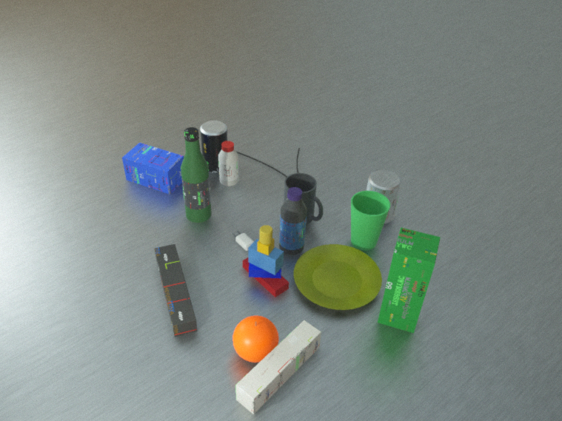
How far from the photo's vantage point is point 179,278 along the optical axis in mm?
1117

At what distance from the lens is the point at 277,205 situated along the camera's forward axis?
135.2cm

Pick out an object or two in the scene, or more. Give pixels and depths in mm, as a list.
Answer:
- bottle [195, 179]: 1214 mm
- can [212, 143]: 1374 mm
- box [175, 291]: 1092 mm

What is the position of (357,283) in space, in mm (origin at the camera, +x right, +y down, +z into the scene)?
(159, 151, 1165)

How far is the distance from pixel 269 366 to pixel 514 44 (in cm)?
169.4

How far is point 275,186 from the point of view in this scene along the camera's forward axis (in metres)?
1.408

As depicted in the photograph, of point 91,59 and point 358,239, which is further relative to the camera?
point 91,59

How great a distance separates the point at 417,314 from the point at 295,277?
26.0 cm

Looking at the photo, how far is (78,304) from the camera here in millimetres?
1105

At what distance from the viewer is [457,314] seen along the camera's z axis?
1.115 m

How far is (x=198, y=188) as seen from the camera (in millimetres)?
1232

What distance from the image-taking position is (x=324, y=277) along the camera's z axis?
46.25 inches

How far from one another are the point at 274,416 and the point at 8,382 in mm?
468

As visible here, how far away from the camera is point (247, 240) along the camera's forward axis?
4.047 ft

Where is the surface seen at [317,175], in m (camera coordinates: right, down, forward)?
(0.094, -0.090, 1.445)

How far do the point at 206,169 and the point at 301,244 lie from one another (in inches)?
10.45

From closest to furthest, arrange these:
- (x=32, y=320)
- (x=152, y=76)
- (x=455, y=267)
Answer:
(x=32, y=320) → (x=455, y=267) → (x=152, y=76)

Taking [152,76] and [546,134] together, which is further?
[152,76]
